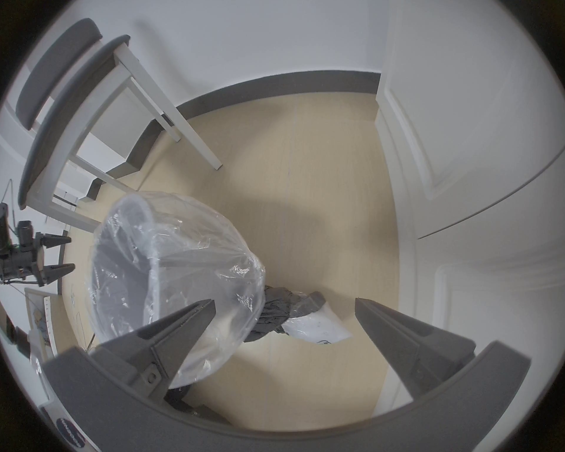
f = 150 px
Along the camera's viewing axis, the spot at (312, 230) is 34 cm out.
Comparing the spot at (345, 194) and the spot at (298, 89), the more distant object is the spot at (298, 89).
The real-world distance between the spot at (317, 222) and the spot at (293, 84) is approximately 56 cm.
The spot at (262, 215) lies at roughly 37 cm from the camera.
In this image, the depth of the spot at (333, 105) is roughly 44 cm.
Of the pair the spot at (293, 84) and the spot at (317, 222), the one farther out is the spot at (293, 84).
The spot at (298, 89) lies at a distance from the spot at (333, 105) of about 17 cm.
